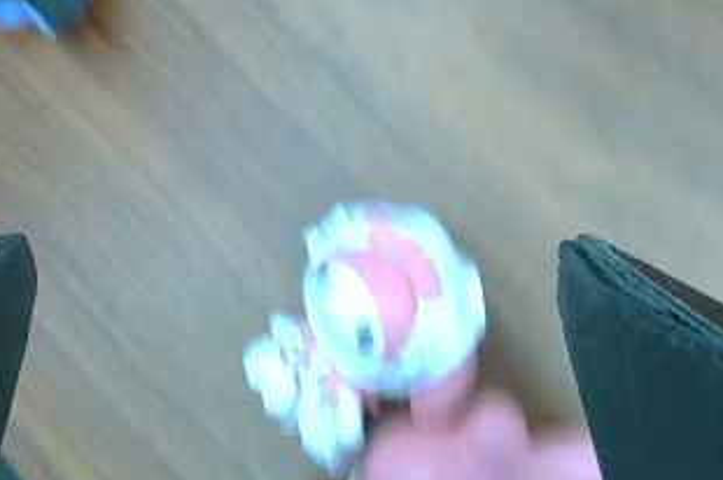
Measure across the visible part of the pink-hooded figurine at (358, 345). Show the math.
Physical span ~ 6.1 cm
Edges: (283, 421), (456, 248)
Span in the image = sqrt((456 - 283)**2 + (421 - 248)**2) = 245 px
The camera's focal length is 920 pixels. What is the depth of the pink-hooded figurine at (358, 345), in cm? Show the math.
Depth = focal length * physical span / span in the image = 920 * 6.1 / 245 = 22.9 cm
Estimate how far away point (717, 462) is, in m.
0.09
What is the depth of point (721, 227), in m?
0.24
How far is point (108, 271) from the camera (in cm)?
28.3
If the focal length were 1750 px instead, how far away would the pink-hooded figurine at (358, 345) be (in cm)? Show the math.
Depth = focal length * physical span / span in the image = 1750 * 6.1 / 245 = 43.6 cm
